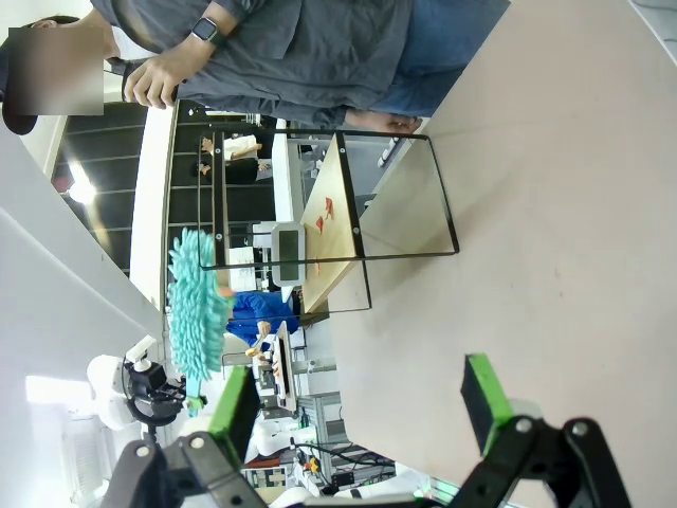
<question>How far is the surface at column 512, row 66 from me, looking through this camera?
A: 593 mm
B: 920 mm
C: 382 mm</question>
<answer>C</answer>
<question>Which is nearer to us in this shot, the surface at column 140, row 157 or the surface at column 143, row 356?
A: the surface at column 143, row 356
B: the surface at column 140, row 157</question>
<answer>A</answer>
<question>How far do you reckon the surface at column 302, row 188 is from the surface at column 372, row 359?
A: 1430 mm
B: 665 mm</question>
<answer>A</answer>
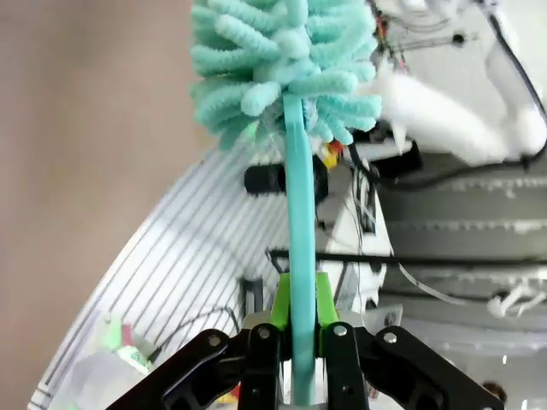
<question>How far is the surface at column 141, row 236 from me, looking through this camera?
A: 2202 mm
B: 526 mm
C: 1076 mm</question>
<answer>B</answer>
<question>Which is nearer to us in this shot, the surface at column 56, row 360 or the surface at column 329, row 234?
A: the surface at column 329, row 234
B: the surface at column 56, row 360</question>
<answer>B</answer>
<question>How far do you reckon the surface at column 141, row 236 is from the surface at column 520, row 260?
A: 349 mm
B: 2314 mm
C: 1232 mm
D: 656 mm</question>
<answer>D</answer>
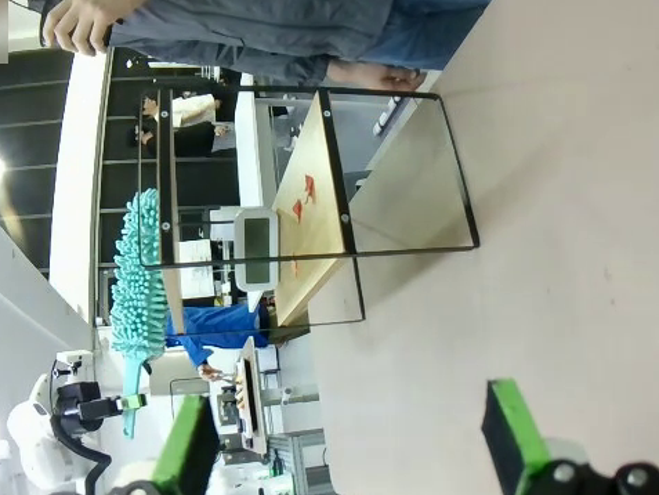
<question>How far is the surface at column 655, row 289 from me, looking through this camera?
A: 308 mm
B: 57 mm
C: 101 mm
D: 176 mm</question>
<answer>A</answer>
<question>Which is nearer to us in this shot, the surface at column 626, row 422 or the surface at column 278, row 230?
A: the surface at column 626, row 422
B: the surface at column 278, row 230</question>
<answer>A</answer>
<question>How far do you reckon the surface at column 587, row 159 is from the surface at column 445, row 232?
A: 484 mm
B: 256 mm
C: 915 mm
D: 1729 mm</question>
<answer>B</answer>
